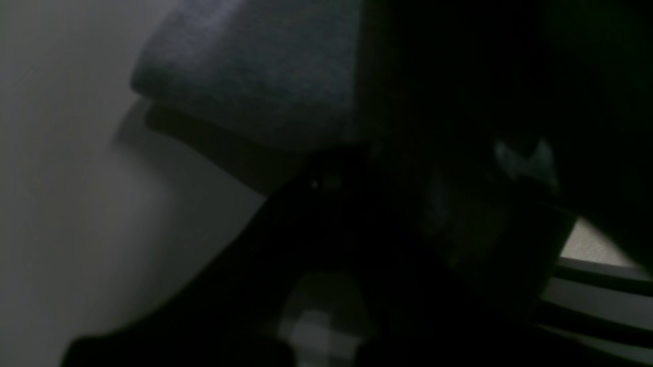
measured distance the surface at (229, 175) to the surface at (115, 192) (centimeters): 3.6
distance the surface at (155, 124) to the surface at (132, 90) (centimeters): 1.3
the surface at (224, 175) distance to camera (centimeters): 9.9
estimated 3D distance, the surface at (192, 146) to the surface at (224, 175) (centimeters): 1.4
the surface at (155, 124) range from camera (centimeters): 9.3
